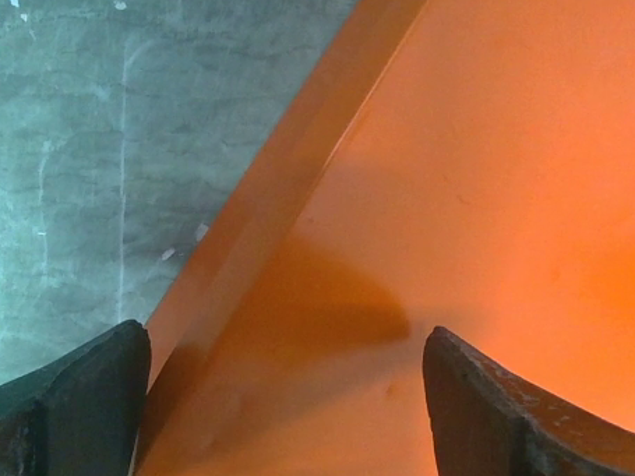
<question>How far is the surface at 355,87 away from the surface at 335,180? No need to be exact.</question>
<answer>22 mm.</answer>
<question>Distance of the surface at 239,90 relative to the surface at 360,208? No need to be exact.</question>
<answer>71 mm.</answer>
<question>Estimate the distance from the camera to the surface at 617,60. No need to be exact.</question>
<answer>150 mm.</answer>
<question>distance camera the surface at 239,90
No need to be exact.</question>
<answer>186 mm.</answer>
